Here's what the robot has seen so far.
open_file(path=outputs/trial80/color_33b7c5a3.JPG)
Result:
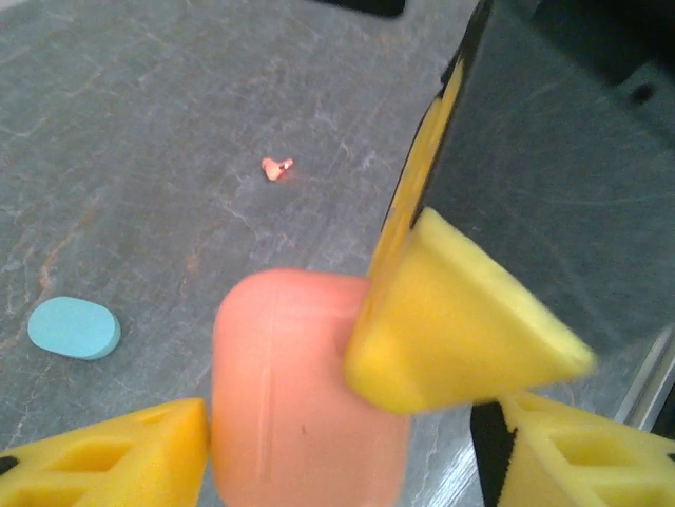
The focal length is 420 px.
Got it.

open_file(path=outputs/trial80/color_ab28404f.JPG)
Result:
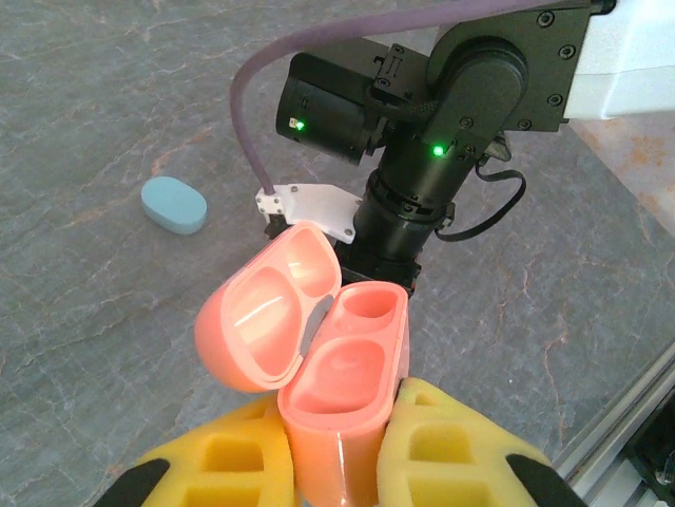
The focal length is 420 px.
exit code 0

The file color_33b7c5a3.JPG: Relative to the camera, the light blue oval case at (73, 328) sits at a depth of 11.8 inches.
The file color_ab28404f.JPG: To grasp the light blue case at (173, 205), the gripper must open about 2.4 inches.
